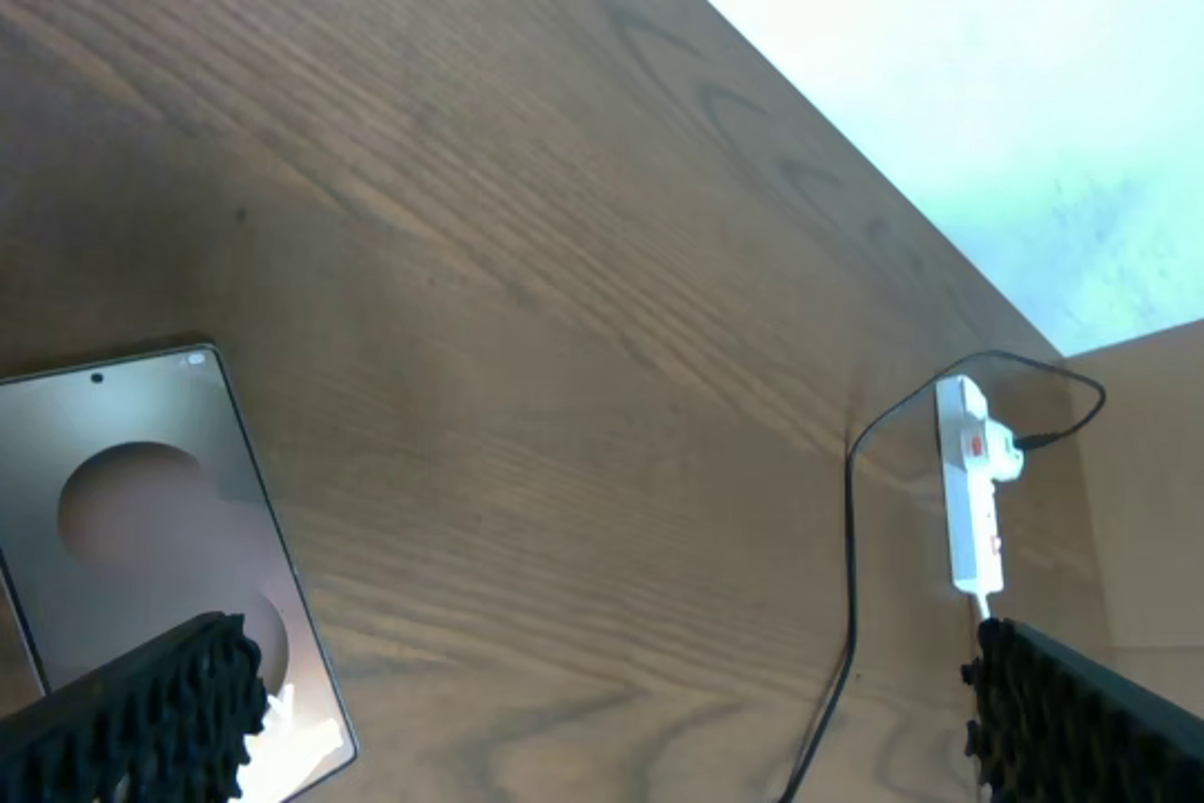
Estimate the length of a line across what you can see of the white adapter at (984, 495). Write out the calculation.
Actual size: about 19.8 cm
Edges: (974, 385), (994, 591)
Size in the image = sqrt((994 - 974)^2 + (591 - 385)^2) = 207 px
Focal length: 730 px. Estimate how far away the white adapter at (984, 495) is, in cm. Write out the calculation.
Depth = focal length * actual size / size in the image = 730 * 19.8 / 207 = 69.8 cm
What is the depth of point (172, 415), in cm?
24.9
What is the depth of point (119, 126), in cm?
26.7
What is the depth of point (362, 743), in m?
0.276
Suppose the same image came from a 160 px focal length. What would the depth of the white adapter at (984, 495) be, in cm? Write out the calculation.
Depth = focal length * actual size / size in the image = 160 * 19.8 / 207 = 15.3 cm
